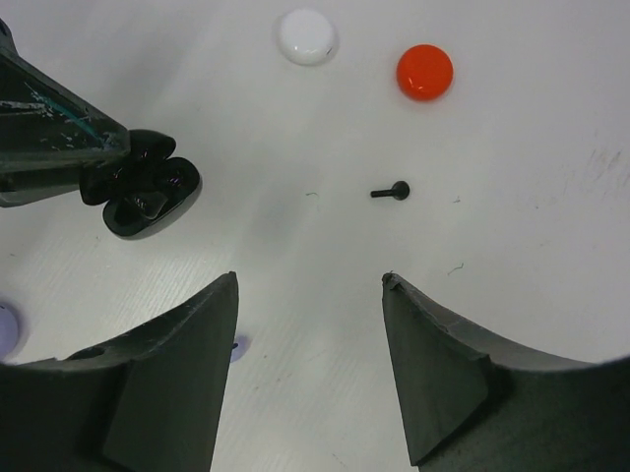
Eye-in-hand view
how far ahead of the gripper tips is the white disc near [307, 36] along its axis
About 25.9 centimeters along the axis.
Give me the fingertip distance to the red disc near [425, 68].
It measures 25.8 centimeters.
